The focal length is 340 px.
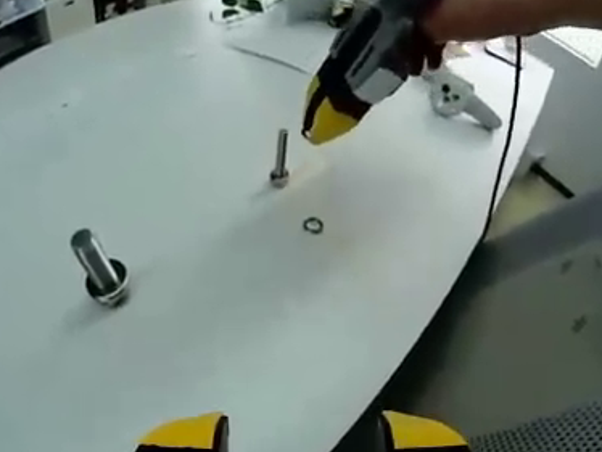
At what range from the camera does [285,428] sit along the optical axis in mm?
192

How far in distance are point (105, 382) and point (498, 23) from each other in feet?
1.180

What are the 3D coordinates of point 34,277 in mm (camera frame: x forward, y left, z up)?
(239, 243, -39)

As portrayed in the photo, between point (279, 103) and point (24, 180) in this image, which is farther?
point (279, 103)

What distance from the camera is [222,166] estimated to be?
13.90 inches

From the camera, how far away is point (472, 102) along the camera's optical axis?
48.0 cm

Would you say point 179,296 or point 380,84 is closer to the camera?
point 380,84

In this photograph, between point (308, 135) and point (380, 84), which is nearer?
point (380, 84)

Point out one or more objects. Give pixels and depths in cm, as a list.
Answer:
- round white table [50,359]: 19.5 cm

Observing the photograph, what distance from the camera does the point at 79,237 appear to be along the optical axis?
19.3cm

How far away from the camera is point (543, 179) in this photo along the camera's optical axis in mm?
1995

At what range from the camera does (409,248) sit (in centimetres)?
30.6

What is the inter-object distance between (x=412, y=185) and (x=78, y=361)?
36.8cm

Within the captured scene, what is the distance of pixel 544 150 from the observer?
74.52 inches

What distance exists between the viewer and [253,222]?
0.304 m

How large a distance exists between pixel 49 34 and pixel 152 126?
2.833 m

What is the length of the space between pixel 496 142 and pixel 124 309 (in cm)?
56.5

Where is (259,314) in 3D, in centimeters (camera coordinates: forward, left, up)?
(24.6, 3.1, -6.5)
